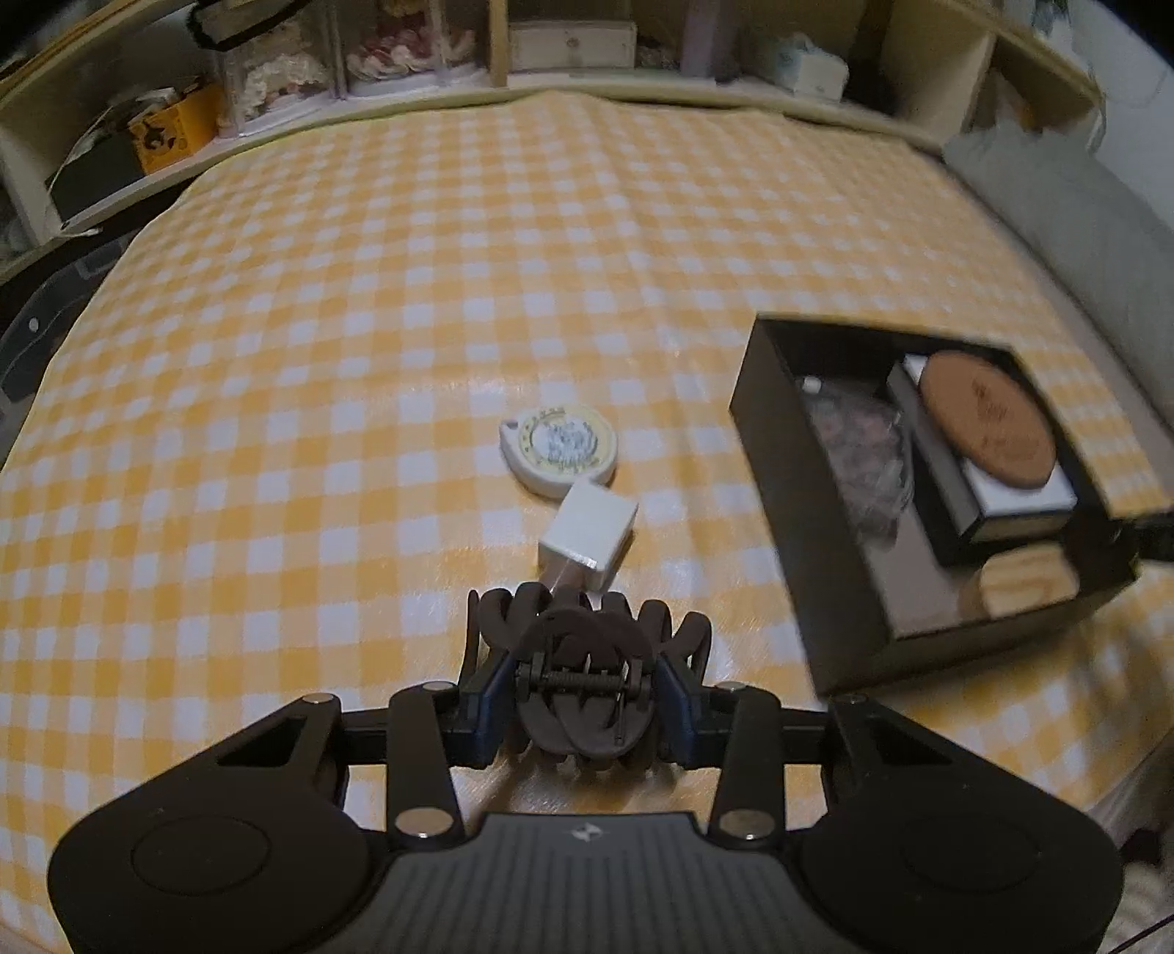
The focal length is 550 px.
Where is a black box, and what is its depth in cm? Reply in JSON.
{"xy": [853, 647], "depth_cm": 18.9}
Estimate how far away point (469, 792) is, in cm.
19.2
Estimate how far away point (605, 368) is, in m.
0.31
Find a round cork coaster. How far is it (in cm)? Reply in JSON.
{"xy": [980, 409], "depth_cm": 24.1}
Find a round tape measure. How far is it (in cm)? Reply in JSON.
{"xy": [552, 448], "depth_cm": 26.1}
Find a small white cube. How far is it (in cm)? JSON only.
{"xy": [588, 531], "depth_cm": 23.5}
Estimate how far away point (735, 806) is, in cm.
6.5
